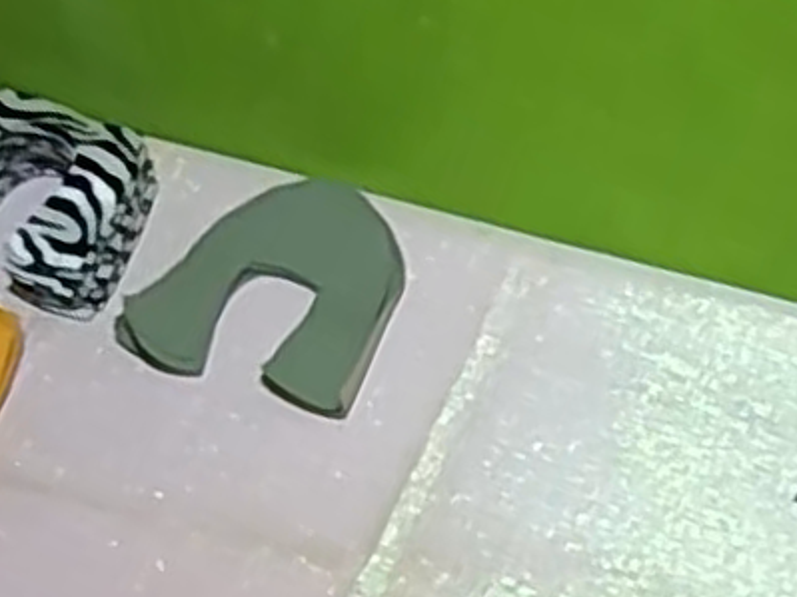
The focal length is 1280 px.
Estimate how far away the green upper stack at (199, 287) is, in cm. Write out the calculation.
Opposite edges: (124, 299), (369, 367)
Physical span ≈ 16.1 cm
Span in the image = √((369 − 124)² + (367 − 299)²) = 254 px
Depth = focal length × physical span ÷ span in the image = 1280 × 16.1 ÷ 254 = 81.1 cm
